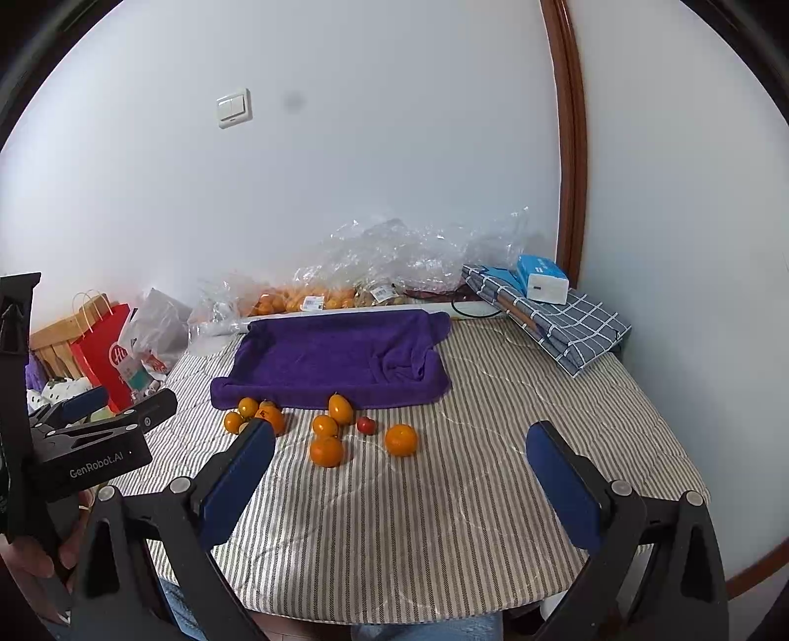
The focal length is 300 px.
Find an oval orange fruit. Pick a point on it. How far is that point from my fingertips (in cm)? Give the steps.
Where the fingertips would meet: pixel (403, 418), depth ≈ 12.9 cm
Oval orange fruit: pixel (401, 439), depth ≈ 34.3 cm
Forward = object depth - fingertip depth = 34.3 - 12.9 = 21.4 cm
Right of the fingertips ≈ -0.1 cm
Down from the fingertips ≈ 8.6 cm
Total distance = √(forward² + right² + down²) = √(21.4² + (-0.1)² + 8.6²) = 23.1 cm
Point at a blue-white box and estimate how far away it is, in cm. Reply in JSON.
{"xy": [543, 281], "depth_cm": 54.0}
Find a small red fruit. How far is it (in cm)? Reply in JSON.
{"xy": [365, 423], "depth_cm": 37.6}
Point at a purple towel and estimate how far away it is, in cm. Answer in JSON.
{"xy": [379, 359], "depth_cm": 49.9}
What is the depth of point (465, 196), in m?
0.649
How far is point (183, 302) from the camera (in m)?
0.729
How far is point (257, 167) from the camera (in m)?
0.575
